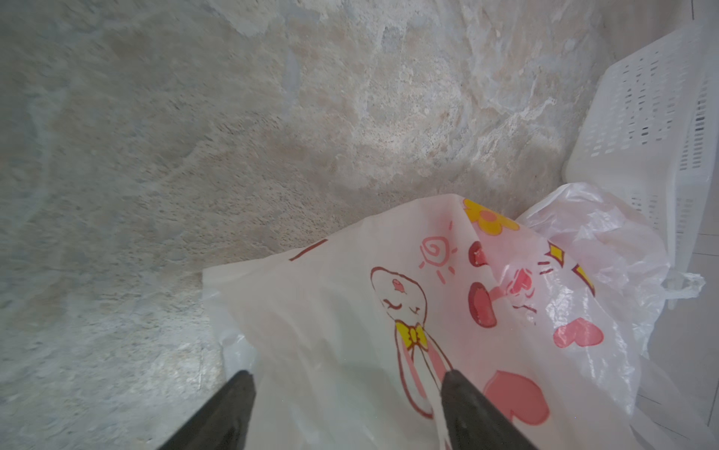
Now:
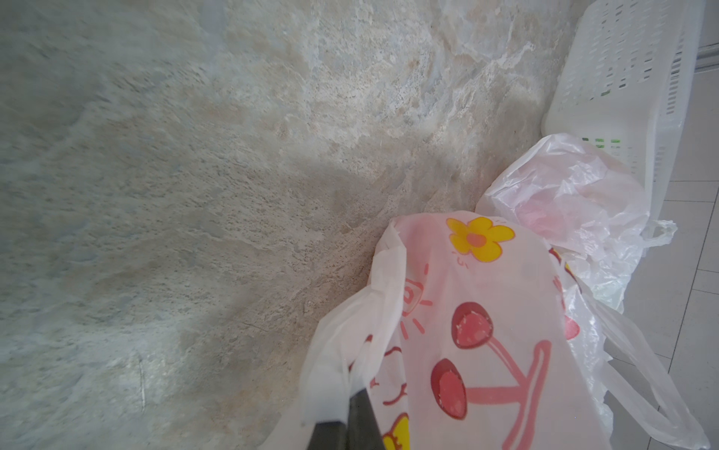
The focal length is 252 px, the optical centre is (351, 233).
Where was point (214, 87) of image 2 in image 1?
[285, 132]
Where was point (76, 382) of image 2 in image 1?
[154, 359]
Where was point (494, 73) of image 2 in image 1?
[517, 124]
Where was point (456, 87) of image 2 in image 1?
[481, 135]
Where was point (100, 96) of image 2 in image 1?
[208, 137]
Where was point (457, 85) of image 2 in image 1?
[482, 133]
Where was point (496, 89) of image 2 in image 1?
[518, 138]
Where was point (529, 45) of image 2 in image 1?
[550, 100]
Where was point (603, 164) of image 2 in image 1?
[622, 214]
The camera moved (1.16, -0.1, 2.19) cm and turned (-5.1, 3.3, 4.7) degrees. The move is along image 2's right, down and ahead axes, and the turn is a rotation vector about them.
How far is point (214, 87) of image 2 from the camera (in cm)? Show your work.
Same point in image 1: (285, 132)
Lens distortion: small, but non-square pixels can throw off triangulation
Depth ≈ 11.3 cm
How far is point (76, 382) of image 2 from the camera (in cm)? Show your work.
Same point in image 1: (154, 359)
Lens distortion: small, but non-square pixels can throw off triangulation
Depth ≈ 10.1 cm
